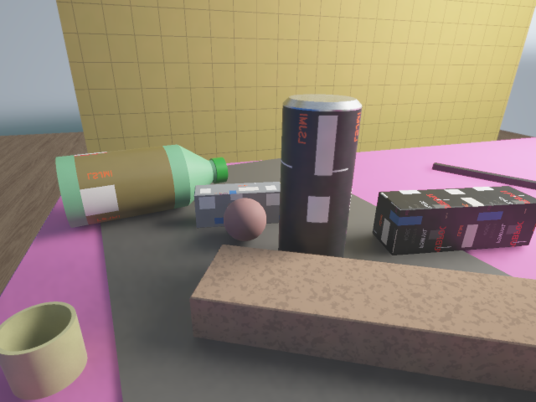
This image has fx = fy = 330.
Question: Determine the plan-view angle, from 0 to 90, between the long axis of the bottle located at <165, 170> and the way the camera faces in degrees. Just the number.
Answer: 62

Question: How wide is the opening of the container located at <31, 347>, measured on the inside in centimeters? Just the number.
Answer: 3.3

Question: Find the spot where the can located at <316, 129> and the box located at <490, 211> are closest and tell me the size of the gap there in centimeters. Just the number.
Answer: 4.9

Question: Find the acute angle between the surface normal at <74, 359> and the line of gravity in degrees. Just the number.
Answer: 89

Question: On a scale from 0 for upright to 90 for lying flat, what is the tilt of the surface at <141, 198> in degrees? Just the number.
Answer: 10

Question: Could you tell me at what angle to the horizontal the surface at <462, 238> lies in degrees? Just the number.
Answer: 90

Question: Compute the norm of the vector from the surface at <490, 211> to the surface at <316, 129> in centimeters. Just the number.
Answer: 18.9

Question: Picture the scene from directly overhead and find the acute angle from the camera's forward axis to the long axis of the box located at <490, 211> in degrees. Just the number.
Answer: 81

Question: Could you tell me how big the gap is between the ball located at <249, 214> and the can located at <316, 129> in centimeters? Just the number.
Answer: 2.4

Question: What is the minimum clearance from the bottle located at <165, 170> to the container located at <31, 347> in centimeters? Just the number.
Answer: 13.0

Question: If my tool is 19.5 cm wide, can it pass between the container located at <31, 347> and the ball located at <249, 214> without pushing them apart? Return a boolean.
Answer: False

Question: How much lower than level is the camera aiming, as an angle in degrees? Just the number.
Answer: 24

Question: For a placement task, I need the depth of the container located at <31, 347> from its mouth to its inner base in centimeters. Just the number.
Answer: 2.8

